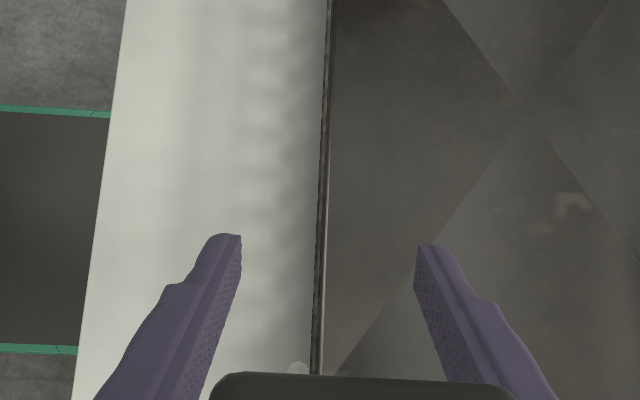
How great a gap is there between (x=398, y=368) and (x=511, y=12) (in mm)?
228

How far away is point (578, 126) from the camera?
288 mm

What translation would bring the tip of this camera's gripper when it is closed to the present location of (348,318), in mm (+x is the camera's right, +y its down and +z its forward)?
(12, 43, 90)

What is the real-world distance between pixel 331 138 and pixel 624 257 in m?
0.182

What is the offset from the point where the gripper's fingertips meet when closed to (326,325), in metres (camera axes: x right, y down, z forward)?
(0.001, 0.046, 0.088)

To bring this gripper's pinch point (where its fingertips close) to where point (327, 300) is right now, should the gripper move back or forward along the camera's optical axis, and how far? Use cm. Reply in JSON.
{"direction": "forward", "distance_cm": 9.1}

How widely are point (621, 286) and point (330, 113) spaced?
0.193 m

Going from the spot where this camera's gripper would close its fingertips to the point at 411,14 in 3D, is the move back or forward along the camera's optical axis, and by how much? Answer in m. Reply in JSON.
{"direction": "forward", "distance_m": 0.128}

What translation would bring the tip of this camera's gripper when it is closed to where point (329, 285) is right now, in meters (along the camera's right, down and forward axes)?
(0.002, 0.025, 0.092)

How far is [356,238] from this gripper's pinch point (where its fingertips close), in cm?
10.0

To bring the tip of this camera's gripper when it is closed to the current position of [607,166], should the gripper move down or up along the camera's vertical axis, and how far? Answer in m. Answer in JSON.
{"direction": "up", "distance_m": 0.042}

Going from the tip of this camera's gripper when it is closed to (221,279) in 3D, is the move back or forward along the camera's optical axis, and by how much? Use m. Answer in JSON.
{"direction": "back", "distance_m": 0.035}

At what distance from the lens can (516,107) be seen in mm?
287

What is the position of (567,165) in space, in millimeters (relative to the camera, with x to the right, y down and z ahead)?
(147, -21, 282)

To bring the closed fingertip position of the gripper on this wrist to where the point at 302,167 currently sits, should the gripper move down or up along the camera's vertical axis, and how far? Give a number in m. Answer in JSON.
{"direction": "up", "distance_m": 0.040}

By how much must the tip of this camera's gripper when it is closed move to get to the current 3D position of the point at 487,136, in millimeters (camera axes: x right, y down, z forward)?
(97, -59, 115)

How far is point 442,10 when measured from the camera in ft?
0.975

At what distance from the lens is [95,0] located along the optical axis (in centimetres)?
109.7

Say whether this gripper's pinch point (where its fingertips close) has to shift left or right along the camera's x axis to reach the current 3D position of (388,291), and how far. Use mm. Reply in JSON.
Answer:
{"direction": "right", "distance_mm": 35}

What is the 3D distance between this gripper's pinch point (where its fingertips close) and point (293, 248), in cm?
10.1
